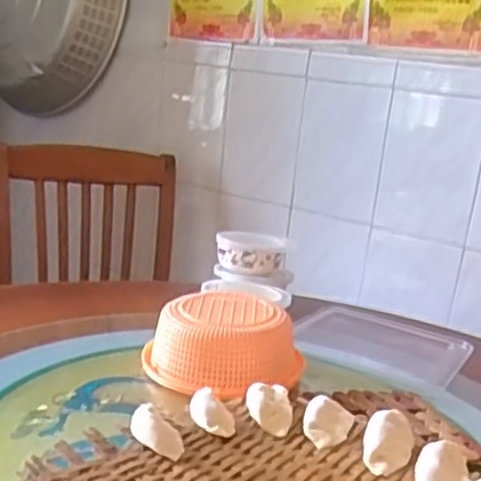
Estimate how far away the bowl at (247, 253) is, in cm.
111.2
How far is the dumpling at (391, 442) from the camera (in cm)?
59.2
